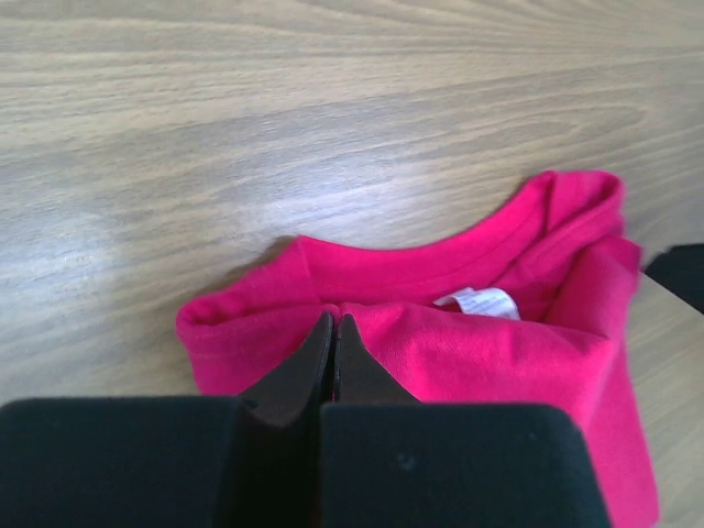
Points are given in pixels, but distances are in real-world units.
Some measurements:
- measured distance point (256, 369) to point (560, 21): 24.6 centimetres.
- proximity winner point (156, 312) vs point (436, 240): Point (156, 312).
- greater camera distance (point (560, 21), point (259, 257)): Point (560, 21).
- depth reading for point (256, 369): 16.7 centimetres.
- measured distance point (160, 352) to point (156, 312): 1.6 centimetres.
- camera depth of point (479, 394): 17.7 centimetres.
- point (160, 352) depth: 16.7 centimetres.
